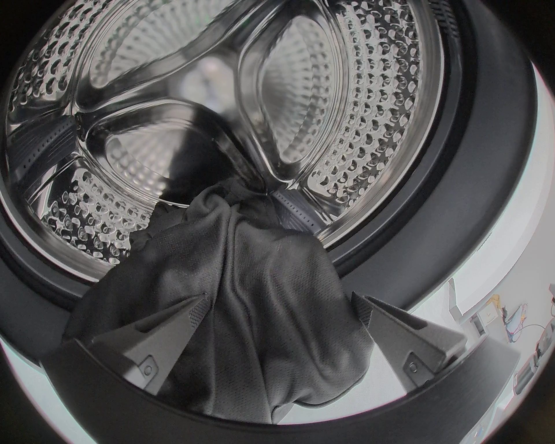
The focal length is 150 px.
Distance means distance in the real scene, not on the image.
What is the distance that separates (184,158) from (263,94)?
0.566ft

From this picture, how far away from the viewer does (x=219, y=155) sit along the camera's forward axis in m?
0.248

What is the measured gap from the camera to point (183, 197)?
0.293m

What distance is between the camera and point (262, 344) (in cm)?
8.4

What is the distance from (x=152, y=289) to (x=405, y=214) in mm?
199

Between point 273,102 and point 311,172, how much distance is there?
162 mm

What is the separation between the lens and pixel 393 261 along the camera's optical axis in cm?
9.4

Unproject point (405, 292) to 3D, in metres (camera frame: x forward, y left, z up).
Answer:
(0.079, -0.090, -0.050)

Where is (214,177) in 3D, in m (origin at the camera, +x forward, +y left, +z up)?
(0.283, 0.125, 0.089)

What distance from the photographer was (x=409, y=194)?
0.089 m

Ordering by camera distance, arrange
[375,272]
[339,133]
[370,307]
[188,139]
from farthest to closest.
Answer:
[339,133] → [188,139] → [375,272] → [370,307]

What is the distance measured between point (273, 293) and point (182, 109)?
256 mm

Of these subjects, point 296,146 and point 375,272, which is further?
point 296,146

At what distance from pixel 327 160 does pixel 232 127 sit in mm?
194

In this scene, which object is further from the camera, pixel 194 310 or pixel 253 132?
pixel 253 132

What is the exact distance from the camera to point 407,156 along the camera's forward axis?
90 mm

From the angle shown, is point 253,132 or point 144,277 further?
point 253,132

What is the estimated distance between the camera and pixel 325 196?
0.278 m

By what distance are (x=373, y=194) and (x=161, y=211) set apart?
33.4 centimetres

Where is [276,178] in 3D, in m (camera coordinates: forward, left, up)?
(0.319, 0.002, 0.093)

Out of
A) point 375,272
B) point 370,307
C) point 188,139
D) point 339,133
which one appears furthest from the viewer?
point 339,133

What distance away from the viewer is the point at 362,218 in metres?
0.115

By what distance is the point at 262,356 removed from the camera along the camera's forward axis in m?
0.079
